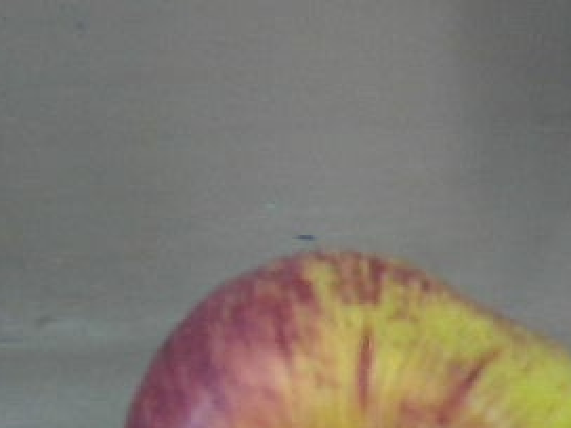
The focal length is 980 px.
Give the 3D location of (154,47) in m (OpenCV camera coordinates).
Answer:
(-0.043, -0.054, 0.315)

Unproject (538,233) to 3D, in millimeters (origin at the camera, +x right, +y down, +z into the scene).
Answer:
(84, 7, 326)

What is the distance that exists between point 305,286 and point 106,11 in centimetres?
21.2

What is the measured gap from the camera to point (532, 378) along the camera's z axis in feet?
0.393

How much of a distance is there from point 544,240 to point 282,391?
0.225 meters

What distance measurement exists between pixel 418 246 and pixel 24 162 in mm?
134

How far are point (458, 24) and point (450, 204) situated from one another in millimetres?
59

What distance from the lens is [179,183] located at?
0.321 metres

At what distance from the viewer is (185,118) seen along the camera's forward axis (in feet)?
1.046

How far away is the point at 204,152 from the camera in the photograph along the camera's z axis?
0.320 m

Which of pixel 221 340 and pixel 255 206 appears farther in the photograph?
pixel 255 206

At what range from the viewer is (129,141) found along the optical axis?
0.319 metres

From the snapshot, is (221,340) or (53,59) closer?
(221,340)

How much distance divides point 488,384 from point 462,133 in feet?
0.690

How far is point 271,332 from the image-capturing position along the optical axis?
121mm

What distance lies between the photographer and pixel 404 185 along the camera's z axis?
323mm

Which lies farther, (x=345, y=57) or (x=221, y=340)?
(x=345, y=57)

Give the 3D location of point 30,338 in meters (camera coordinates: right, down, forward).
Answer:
(-0.086, 0.042, 0.327)

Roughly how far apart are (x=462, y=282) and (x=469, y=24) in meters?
0.085

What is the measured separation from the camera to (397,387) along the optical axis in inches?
4.69

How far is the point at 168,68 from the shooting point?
31.6 cm
